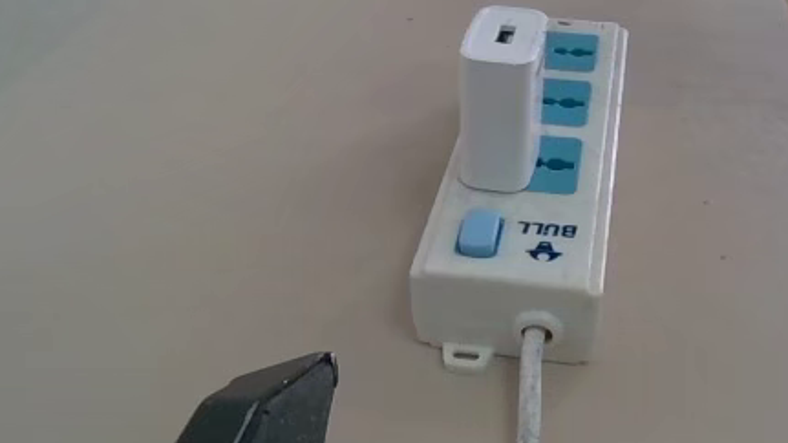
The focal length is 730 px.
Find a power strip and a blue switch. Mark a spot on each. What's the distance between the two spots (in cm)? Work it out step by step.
Power strip: pixel (511, 259), depth ≈ 20.3 cm
Blue switch: pixel (478, 238), depth ≈ 20.1 cm
Gap in the image plane ≈ 1.1 cm
Depth gap = 20.3 - 20.1 = 0.2 cm
Distance = √(gap in the image plane² + depth gap²) = √(1.1² + 0.2²) = 1.1 cm
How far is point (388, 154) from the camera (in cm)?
29.4
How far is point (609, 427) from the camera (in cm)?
20.6
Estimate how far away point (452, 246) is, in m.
0.21
